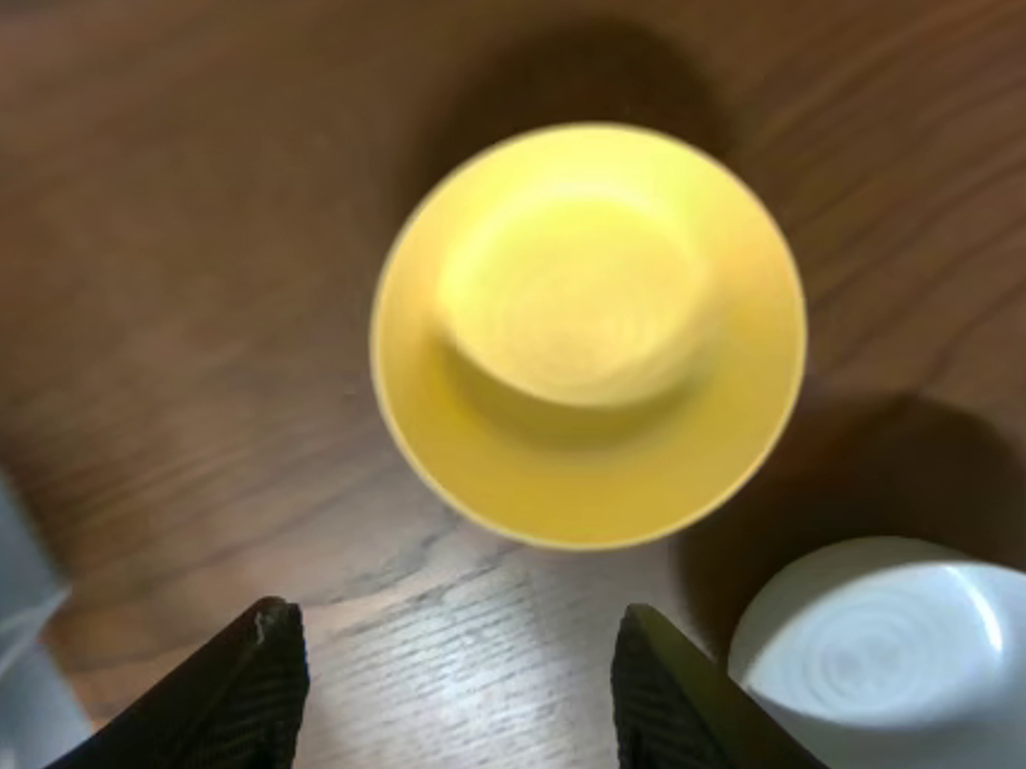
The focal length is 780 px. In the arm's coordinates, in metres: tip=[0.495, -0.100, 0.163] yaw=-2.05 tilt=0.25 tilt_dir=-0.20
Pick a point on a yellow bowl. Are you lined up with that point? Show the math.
Yellow bowl: at (587, 316)
Spot straight below the gripper: (487, 389)
Offset right in the image: about 0.032 m
Offset up in the image: about 0.026 m
Image right, in the arm's axes = (cos(yaw), sin(yaw)) = (cos(-2.05), sin(-2.05)) = (-0.461, -0.887)
Image up, in the arm's axes = (-sin(yaw), cos(yaw)) = (0.887, -0.461)
Move = offset right * image right + offset up * image up = 0.032 * (-0.461, -0.887) + 0.026 * (0.887, -0.461) = (0.008, -0.040) m
Target = tip + move = (0.495, -0.100) + (0.008, -0.040) = (0.503, -0.140) m
Distance to move = sqrt(0.008^2 + (-0.040)^2) = 0.041 m
Lined up (within 0.02 m)? 0.041 >= 0.02, so no
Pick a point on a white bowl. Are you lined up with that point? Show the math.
White bowl: at (950, 681)
Spot straight below the gripper: (487, 389)
Offset right in the image: about 0.166 m
Offset up in the image: about -0.103 m
Image right, in the arm's axes = (cos(yaw), sin(yaw)) = (cos(-2.05), sin(-2.05)) = (-0.461, -0.887)
Image up, in the arm's axes = (-sin(yaw), cos(yaw)) = (0.887, -0.461)
Move = offset right * image right + offset up * image up = 0.166 * (-0.461, -0.887) + (-0.103) * (0.887, -0.461) = (-0.168, -0.100) m
Target = tip + move = (0.495, -0.100) + (-0.168, -0.100) = (0.327, -0.200) m
Distance to move = sqrt((-0.168)^2 + (-0.100)^2) = 0.196 m
Lined up (within 0.02 m)? 0.196 >= 0.02, so no
